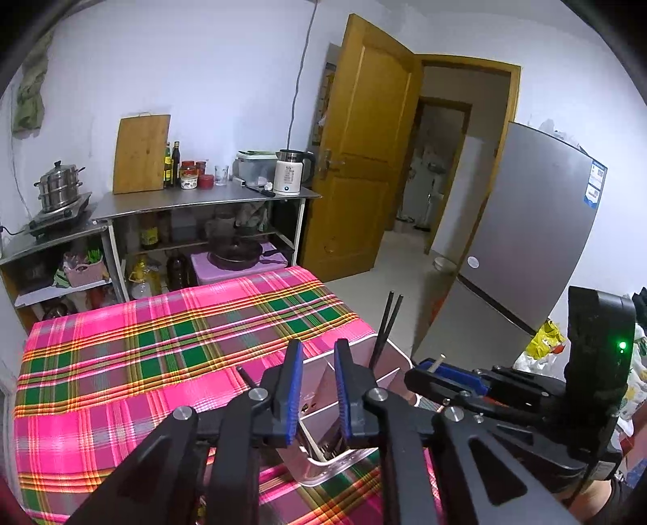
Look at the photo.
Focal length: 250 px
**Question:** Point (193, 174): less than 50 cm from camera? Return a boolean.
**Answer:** false

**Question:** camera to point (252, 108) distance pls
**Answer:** The depth is 121 cm.

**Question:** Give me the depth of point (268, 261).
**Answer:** I'd say 140 cm.

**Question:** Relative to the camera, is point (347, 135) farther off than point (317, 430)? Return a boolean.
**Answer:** true

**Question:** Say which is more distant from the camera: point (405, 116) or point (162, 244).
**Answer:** Point (405, 116).

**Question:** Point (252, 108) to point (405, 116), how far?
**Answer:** Looks like 110 cm.

